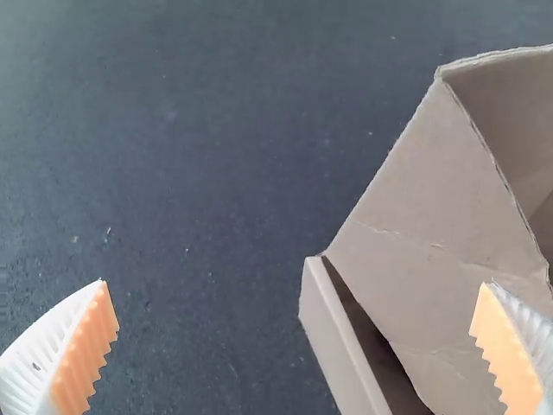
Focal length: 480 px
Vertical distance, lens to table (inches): 10.4
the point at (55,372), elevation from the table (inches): 6.6
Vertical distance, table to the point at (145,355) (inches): 0.0
